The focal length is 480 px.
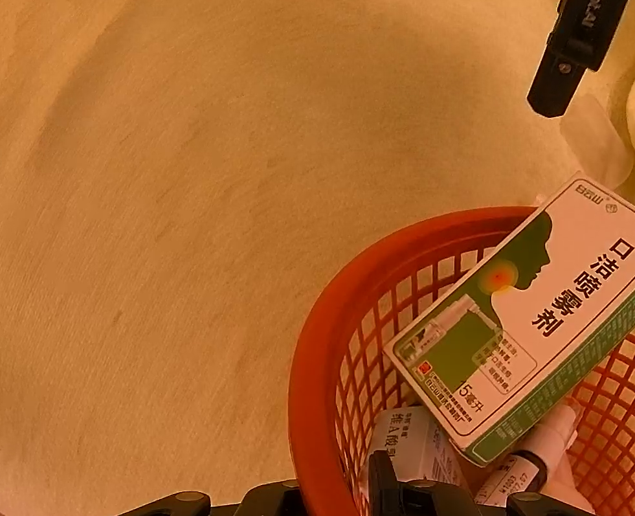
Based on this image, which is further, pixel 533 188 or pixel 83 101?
pixel 533 188

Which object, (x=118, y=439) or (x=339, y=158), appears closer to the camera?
(x=118, y=439)

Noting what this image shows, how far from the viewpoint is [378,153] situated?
0.311 metres

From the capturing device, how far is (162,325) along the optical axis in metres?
0.236

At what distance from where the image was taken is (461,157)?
1.113 feet

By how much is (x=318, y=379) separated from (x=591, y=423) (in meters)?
0.177

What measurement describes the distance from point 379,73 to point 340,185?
0.337 ft

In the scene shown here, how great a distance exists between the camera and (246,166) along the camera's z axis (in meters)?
0.271

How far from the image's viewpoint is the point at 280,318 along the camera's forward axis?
26.1cm

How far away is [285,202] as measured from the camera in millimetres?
277

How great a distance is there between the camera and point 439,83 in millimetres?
347

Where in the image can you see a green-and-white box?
(538, 320)

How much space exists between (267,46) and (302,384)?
0.256 metres

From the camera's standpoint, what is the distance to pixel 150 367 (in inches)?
9.05

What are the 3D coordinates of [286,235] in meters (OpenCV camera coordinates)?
(-0.018, -0.013, 0.273)

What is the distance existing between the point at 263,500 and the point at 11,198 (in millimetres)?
228

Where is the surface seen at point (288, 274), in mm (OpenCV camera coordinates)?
(-17, 10, 269)

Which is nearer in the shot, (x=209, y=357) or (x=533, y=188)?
(x=209, y=357)
